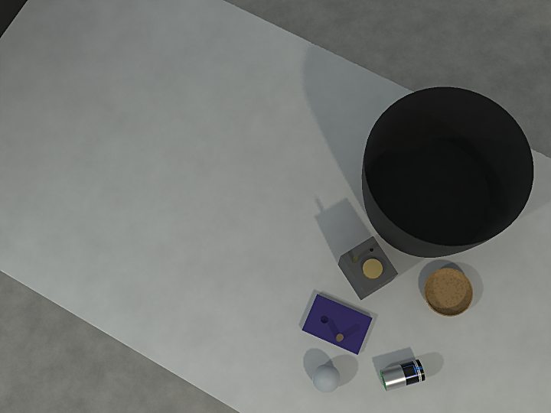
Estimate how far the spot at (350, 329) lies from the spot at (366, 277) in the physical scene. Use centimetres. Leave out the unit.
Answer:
10
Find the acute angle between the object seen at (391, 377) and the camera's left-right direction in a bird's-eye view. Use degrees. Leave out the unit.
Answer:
15
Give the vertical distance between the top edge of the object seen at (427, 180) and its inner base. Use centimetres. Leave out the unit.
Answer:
17
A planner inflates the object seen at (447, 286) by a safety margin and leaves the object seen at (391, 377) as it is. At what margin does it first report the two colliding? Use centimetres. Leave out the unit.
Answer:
8
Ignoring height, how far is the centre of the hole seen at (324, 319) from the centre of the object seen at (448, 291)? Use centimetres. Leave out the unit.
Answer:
20
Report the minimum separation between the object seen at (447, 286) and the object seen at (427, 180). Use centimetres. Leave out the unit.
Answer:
2
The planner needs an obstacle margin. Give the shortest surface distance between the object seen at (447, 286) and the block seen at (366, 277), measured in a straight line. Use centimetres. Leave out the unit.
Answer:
5
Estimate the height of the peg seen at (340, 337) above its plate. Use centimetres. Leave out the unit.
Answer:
3
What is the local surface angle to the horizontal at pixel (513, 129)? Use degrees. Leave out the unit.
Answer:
88
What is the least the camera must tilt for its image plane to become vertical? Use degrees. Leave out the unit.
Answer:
75
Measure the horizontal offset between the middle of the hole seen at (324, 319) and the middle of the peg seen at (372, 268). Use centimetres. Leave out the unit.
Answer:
10
